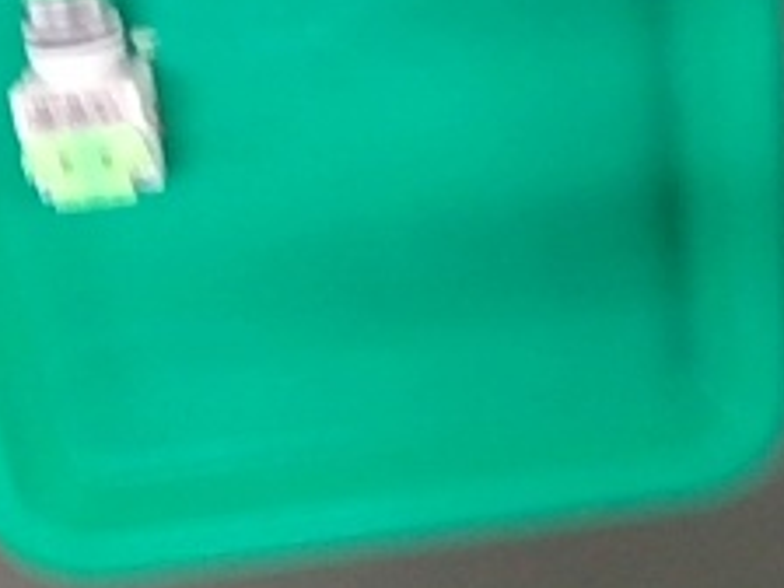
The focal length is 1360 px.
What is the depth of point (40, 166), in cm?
39.1
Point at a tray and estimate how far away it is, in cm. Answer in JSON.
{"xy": [428, 43], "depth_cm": 41.2}
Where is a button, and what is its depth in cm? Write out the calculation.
Pixel: (78, 103)
Endpoints: (13, 99), (152, 80)
Size in the image = √((152 - 13)² + (99 - 80)²) = 140 px
Actual size ≈ 3.9 cm
Distance = focal length · actual size / size in the image = 1360 · 3.9 / 140 = 37.9 cm
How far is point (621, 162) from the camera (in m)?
0.428
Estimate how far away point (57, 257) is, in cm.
43.4
